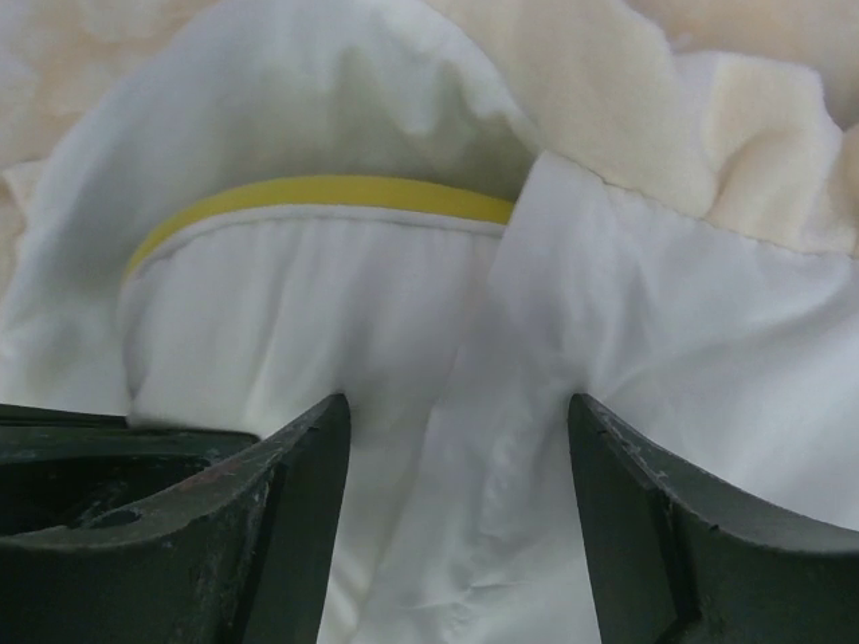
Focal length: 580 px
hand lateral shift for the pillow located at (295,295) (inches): left 1.5
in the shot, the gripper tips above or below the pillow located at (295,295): below
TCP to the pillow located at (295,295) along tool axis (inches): 0.6
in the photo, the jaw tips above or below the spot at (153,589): above
